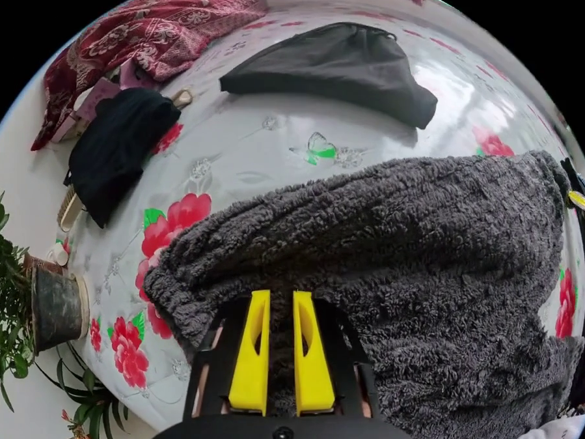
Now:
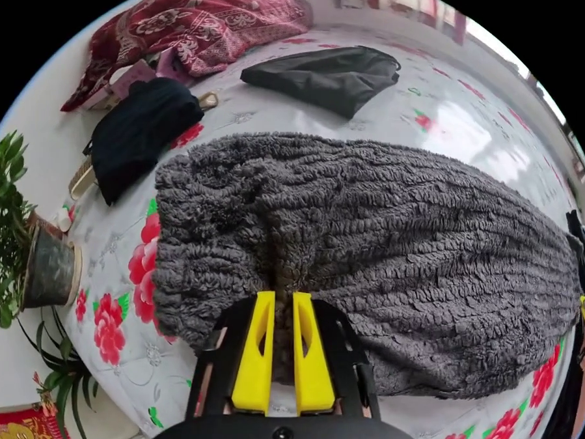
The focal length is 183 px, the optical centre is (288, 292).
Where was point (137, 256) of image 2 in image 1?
[143, 272]
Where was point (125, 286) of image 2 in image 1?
[137, 306]
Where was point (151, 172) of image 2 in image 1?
[139, 183]
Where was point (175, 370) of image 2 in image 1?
hidden
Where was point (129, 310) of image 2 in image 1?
[145, 329]
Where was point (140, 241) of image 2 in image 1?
[143, 255]
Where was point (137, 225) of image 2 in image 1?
[136, 239]
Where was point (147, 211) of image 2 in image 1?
[143, 223]
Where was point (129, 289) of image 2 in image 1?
[142, 308]
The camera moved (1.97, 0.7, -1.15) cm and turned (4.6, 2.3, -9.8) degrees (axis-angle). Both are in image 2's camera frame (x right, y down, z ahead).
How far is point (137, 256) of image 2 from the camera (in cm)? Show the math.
Match in image 1: (143, 272)
Lens distortion: too large to triangulate
Depth ≈ 23.4 cm
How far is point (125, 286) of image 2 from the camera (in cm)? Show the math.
Match in image 1: (137, 306)
Lens distortion: too large to triangulate
Depth ≈ 23.6 cm
